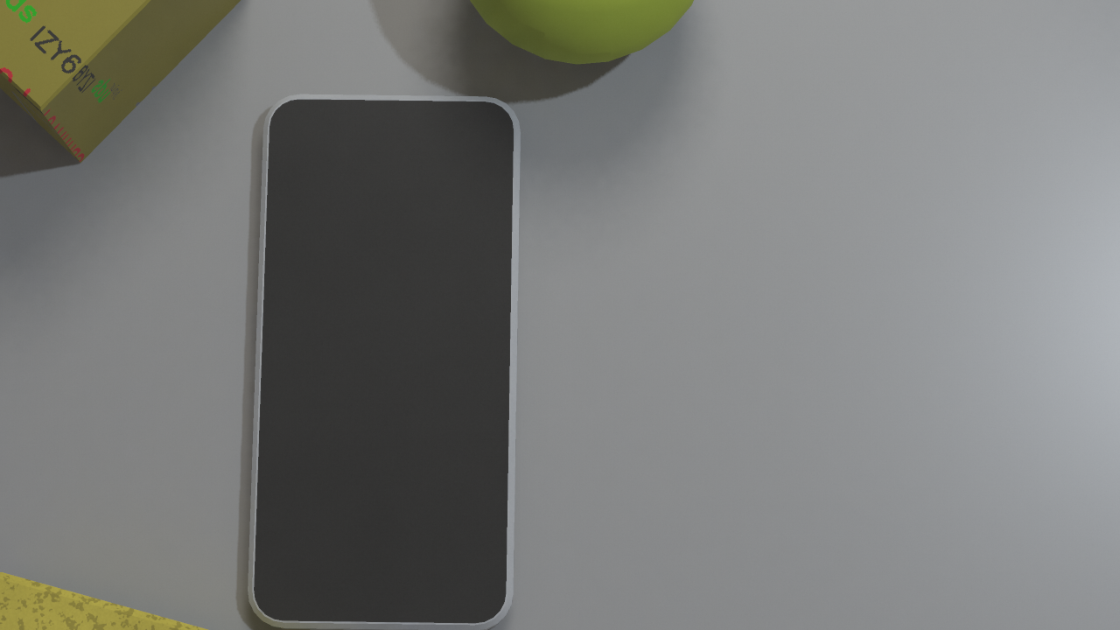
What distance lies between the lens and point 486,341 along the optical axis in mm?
767

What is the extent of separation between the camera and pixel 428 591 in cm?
75.4

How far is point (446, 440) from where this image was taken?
0.762 meters

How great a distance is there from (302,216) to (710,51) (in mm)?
135

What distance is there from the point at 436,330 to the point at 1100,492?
20.3cm

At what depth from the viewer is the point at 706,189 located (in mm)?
784

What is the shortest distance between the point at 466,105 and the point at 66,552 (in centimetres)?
17.9

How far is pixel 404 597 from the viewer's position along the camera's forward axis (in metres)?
0.754

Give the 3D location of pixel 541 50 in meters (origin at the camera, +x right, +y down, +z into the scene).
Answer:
(-0.005, -0.077, 0.752)

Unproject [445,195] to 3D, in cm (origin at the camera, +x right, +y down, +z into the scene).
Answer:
(-3.4, -3.6, 77.5)

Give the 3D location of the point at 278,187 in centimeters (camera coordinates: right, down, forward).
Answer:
(-8.4, -3.8, 77.5)

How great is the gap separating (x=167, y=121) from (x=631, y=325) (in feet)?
0.506

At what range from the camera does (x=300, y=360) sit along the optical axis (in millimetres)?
766

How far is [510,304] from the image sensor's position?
76.9 centimetres

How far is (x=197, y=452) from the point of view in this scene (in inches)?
30.29

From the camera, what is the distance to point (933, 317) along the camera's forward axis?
77.7 centimetres

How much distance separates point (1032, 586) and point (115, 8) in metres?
0.314

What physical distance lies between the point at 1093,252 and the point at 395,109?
21.5cm
